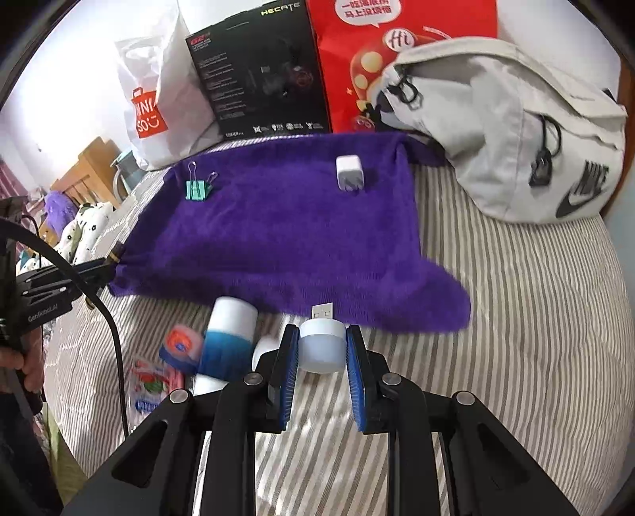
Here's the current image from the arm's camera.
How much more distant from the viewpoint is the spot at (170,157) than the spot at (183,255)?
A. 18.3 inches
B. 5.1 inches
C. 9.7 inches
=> B.
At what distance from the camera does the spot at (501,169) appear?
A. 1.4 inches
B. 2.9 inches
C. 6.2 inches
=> C.
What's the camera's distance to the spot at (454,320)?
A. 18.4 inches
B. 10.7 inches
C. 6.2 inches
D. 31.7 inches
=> C.
